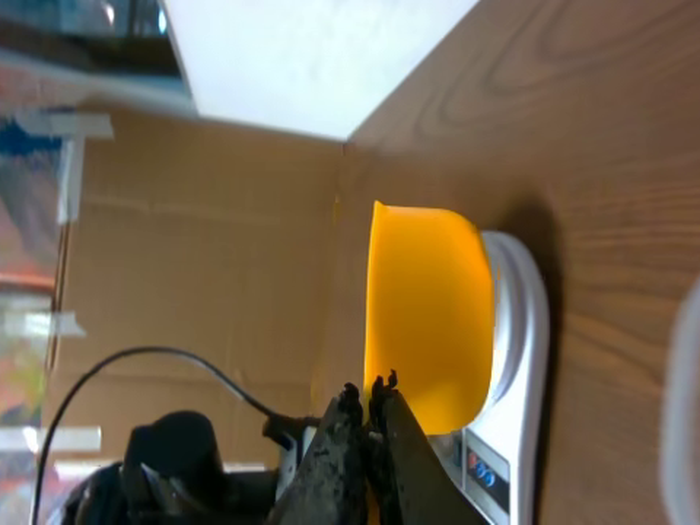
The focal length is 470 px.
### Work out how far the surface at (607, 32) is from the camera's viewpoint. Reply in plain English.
31.2cm from the camera.

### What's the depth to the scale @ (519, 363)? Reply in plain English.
Looks like 32.6cm.

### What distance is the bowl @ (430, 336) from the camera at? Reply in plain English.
Roughly 11.0cm.

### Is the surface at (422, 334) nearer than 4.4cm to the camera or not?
No

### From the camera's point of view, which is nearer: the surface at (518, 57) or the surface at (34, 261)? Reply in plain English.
The surface at (518, 57) is closer.

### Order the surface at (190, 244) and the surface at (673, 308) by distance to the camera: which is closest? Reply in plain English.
the surface at (673, 308)

